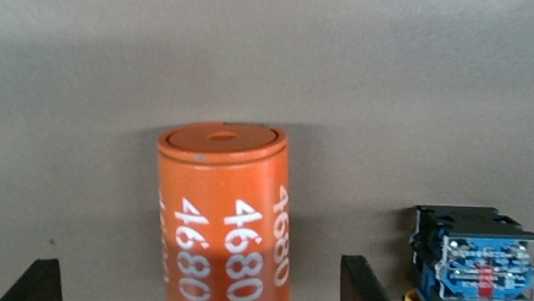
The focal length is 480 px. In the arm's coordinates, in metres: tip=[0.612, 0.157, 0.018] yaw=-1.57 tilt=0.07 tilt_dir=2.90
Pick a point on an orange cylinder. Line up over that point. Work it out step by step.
Orange cylinder: at (224, 255)
Where the gripper would land: (203, 267)
Offset right in the picture ~ 0.007 m
Offset up in the picture ~ 0.010 m
Picture right, in the arm's axes = (cos(yaw), sin(yaw)) = (cos(-1.57), sin(-1.57)) = (0.001, -1.000)
Picture up, in the arm's axes = (-sin(yaw), cos(yaw)) = (1.000, 0.001)
Move = offset right * picture right + offset up * picture up = 0.007 * (0.001, -1.000) + 0.010 * (1.000, 0.001) = (0.010, -0.007) m
Target = tip + move = (0.612, 0.157) + (0.010, -0.007) = (0.622, 0.150) m
Length of the move = sqrt(0.010**2 + (-0.007)**2) = 0.012 m
Already lined up (within 0.02 m)? 0.012 < 0.02, so yes
